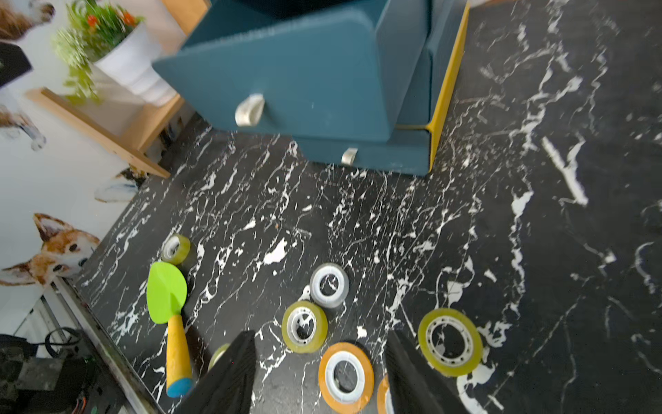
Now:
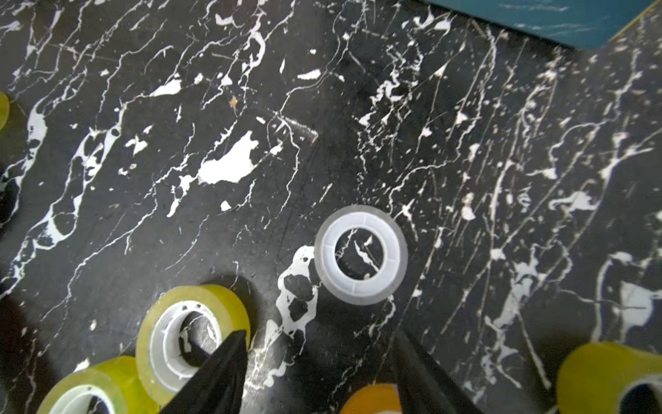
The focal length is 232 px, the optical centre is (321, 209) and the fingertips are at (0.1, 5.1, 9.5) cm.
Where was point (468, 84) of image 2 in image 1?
[375, 199]
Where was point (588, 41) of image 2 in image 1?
[421, 173]
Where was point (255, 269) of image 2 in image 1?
[287, 299]
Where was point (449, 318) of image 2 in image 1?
[369, 310]
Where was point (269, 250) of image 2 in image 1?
[293, 290]
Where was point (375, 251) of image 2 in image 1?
[336, 283]
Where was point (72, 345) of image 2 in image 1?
[217, 342]
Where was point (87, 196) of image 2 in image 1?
[220, 277]
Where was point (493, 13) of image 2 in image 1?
[380, 168]
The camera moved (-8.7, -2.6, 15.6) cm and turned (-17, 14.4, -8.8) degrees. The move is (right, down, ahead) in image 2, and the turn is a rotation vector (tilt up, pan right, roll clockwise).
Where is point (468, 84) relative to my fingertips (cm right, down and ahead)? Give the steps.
In image 1: (375, 199)
Lens distortion: small
Corrected for the turn = (375, 199) rotated by (17, -14.4, 8.8) degrees = (323, 133)
Shift in x = 323 − 468 = -145 px
Pixels from centre = 323 − 321 = 2 px
Depth = (focal length × move right − pixels from centre × move ahead) ÷ shift = (232 × (-8.7) − 2 × 15.6) ÷ (-145) = (-2018.4 − 31.2) ÷ (-145) = -2049.6 ÷ (-145) = 14.1 cm
Right of the camera ≈ 9.0 cm
Down from the camera ≈ -7.2 cm
Offset = (right, down, depth) − fingertips = (9.0, -7.2, 14.1) − (0.1, 5.1, 9.5) = (8.9, -12.3, 4.6) cm
Would closing now pinch that exact spot? no
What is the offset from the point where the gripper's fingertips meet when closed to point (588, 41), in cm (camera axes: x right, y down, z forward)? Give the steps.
In image 1: (421, 173)
Lens distortion: small
Corrected for the turn = (421, 173) rotated by (17, -14.4, 8.8) degrees = (372, 115)
Shift in x = 372 − 588 = -216 px
Pixels from centre = 372 − 321 = 51 px
Depth = (focal length × move right − pixels from centre × move ahead) ÷ shift = (232 × (-8.7) − 51 × 15.6) ÷ (-216) = (-2018.4 − 795.6) ÷ (-216) = -2814 ÷ (-216) = 13.0 cm
Right of the camera ≈ 15.0 cm
Down from the camera ≈ -8.7 cm
Offset = (right, down, depth) − fingertips = (15.0, -8.7, 13.0) − (0.1, 5.1, 9.5) = (14.9, -13.8, 3.5) cm
Would closing now pinch that exact spot? no
